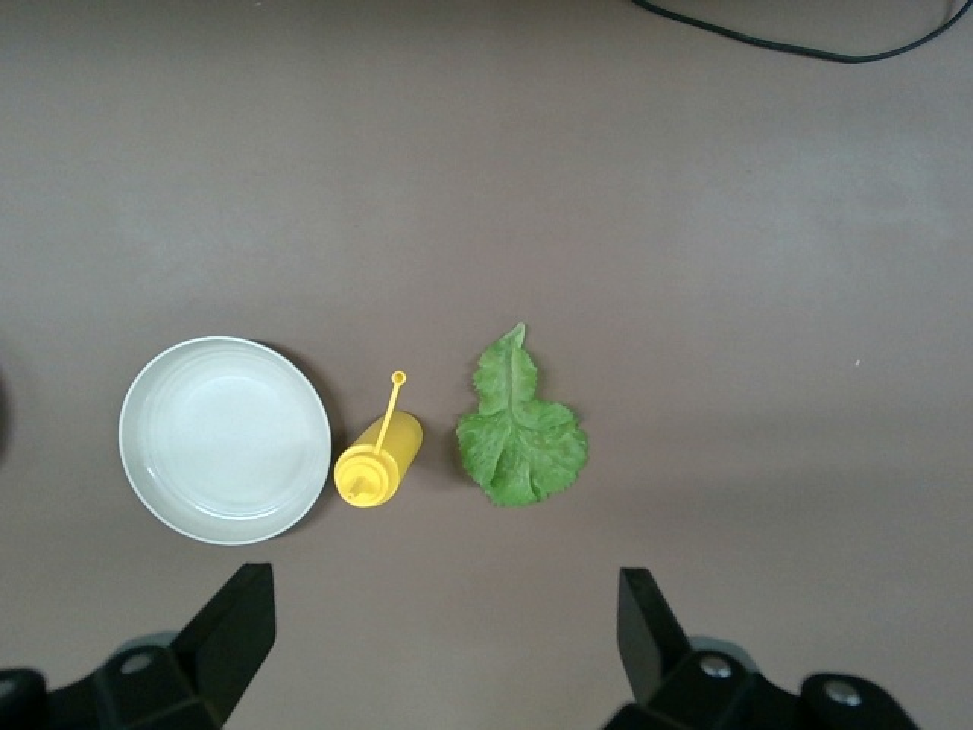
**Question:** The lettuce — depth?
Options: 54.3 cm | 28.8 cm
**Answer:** 54.3 cm

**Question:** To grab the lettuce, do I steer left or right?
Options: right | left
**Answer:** right

